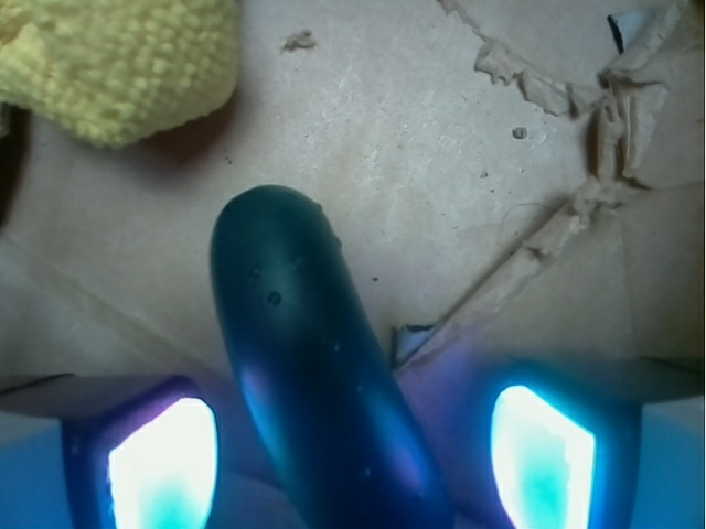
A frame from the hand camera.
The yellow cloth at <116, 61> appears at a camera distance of 0.042 metres.
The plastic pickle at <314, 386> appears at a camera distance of 0.052 metres.
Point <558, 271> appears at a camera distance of 0.071 metres.
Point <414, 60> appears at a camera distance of 0.070 metres.
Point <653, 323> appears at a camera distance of 0.070 metres.
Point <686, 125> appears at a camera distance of 0.065 metres.
